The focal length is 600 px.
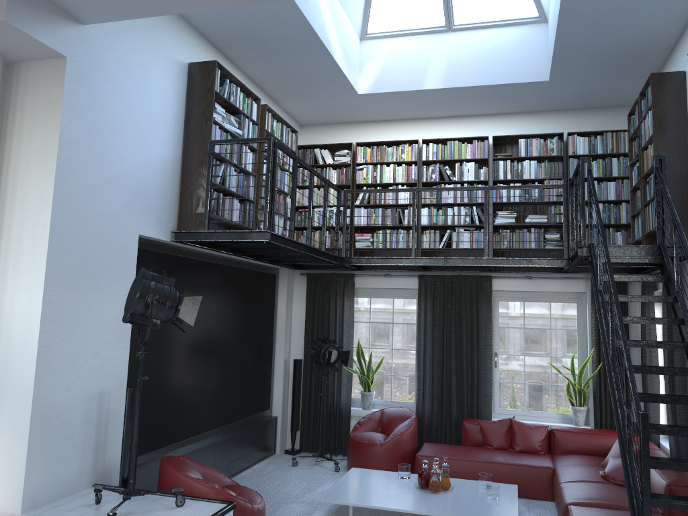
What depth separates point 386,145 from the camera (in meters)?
8.13

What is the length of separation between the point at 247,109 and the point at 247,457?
13.1 ft

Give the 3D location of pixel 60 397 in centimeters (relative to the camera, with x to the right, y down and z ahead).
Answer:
(-192, 111, 404)

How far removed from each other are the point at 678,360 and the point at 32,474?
5.33 m

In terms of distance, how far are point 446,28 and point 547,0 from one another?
119 cm

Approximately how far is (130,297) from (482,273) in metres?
4.87

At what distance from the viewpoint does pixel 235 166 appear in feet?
19.8

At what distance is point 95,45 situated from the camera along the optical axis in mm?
4389

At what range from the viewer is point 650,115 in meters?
5.64

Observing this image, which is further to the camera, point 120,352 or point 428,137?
point 428,137

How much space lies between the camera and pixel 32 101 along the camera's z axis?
4.14m

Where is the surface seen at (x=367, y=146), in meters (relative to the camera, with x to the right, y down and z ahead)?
(0.32, -1.21, 8.19)

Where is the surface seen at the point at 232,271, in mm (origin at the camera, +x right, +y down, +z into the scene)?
(-1267, 429, 6783)

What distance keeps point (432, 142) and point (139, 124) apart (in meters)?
4.16

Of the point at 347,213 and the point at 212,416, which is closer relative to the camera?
the point at 212,416

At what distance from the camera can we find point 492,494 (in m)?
5.29

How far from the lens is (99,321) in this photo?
4.42 m

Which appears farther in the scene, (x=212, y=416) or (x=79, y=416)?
(x=212, y=416)

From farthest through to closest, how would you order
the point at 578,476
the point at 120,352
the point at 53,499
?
the point at 578,476 → the point at 120,352 → the point at 53,499

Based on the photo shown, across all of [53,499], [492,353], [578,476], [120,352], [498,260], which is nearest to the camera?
[53,499]

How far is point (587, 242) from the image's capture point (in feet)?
23.3

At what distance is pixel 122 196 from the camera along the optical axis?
15.4ft

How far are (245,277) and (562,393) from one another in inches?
163
